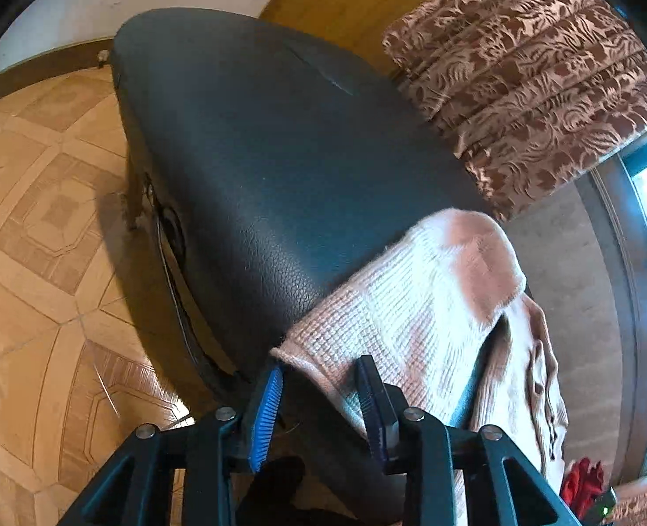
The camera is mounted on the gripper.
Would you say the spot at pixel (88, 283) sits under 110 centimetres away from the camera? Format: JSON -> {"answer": true}
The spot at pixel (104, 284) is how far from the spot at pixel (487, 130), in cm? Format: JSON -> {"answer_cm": 93.6}
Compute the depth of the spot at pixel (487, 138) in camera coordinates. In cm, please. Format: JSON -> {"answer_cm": 47.9}
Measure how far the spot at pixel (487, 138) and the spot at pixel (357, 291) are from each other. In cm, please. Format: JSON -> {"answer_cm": 58.0}
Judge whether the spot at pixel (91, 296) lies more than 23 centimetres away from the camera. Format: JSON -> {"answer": true}
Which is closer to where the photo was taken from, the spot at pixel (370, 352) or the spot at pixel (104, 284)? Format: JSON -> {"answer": "spot at pixel (370, 352)"}
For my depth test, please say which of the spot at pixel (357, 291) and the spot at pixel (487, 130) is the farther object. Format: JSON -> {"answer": "spot at pixel (487, 130)"}
